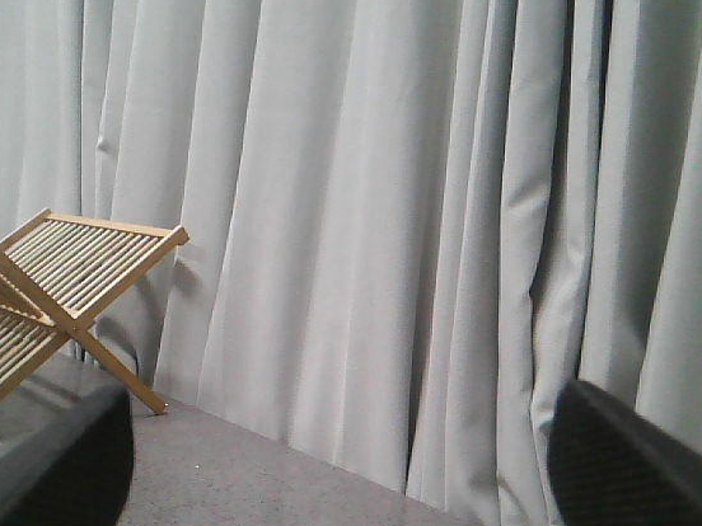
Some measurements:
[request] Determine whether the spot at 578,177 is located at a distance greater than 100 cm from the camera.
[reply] No
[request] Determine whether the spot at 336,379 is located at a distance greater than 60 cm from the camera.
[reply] Yes
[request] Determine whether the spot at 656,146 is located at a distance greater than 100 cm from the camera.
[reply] No
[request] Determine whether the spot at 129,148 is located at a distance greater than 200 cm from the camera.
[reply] No
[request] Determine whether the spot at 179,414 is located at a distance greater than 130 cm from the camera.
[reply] No
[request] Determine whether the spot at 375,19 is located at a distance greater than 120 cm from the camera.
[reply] No
